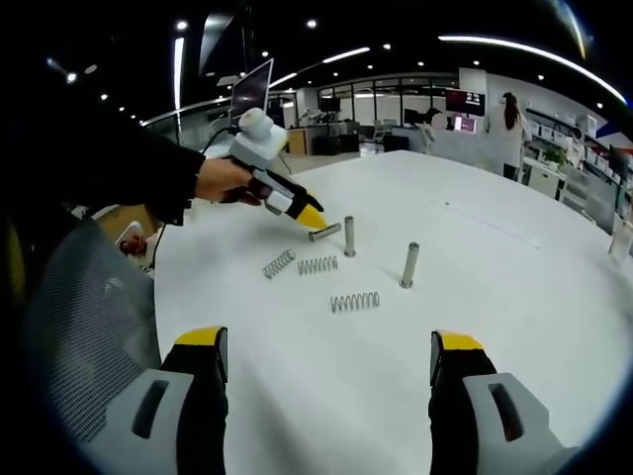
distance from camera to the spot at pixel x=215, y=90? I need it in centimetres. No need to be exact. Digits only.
401
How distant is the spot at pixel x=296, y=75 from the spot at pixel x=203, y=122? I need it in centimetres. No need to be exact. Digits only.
288
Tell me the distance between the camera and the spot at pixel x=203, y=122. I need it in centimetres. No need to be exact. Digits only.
428
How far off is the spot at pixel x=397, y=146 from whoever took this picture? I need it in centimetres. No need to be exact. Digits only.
393
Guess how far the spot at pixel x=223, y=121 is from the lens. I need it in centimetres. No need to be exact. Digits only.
447
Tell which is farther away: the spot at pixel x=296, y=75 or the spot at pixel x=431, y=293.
spot at pixel x=296, y=75
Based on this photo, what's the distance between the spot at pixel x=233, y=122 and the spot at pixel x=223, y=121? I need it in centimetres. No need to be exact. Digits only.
531
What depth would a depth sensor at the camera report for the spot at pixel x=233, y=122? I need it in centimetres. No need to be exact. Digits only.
65
